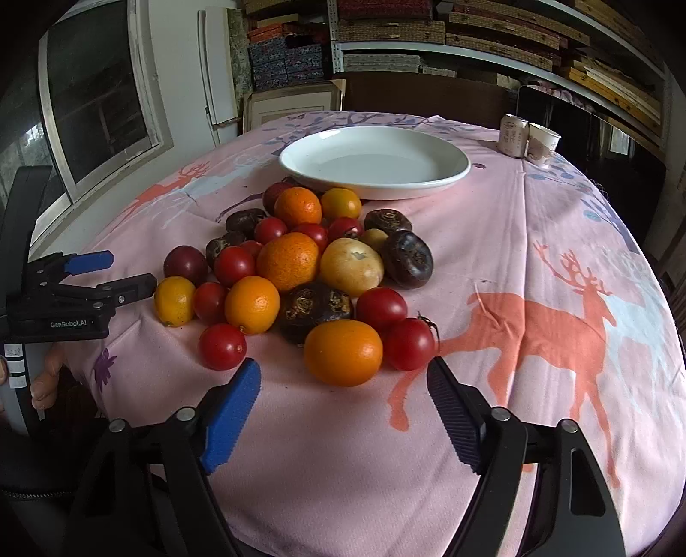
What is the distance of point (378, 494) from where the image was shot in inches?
3.64

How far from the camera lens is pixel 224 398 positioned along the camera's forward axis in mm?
80

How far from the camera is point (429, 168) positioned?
33.2 cm

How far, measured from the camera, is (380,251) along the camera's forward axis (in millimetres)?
182

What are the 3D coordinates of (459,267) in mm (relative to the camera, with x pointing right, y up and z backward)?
(93, 20, -201)

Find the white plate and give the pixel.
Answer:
[455,172]

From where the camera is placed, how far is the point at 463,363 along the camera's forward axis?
0.465 feet

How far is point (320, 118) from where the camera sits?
2.047ft

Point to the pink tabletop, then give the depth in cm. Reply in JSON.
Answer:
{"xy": [536, 223], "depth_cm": 24.4}

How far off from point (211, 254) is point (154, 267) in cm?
8.9

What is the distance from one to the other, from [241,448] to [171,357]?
0.08 metres

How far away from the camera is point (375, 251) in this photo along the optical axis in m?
0.18

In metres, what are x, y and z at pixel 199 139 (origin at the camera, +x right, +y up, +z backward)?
(-0.836, 0.877, -1.152)

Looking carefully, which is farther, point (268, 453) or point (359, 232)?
point (359, 232)

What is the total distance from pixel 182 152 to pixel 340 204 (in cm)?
141.6

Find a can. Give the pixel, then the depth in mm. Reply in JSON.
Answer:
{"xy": [513, 135], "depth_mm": 387}

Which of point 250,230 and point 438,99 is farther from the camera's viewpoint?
point 438,99

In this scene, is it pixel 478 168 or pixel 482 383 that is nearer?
pixel 482 383

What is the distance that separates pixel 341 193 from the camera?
23.2 cm
